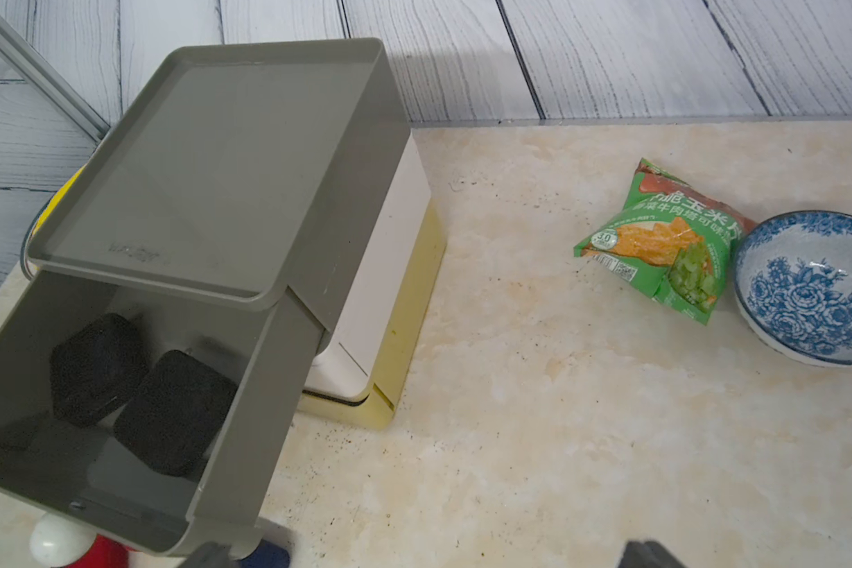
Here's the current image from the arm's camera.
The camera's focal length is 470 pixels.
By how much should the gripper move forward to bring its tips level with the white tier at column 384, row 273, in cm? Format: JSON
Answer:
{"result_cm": 26.2}
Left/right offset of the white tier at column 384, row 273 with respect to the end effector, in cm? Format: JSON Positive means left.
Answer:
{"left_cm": 3.7}
